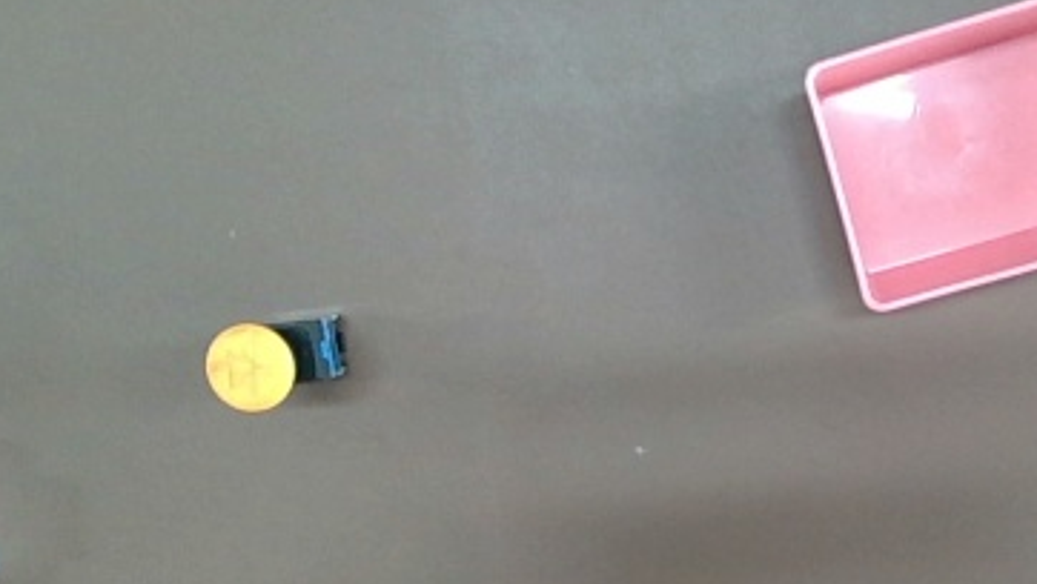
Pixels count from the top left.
* **object width the yellow cap located at (247, 362):** 0.038 metres
* **depth of the yellow cap located at (247, 362):** 0.483 metres
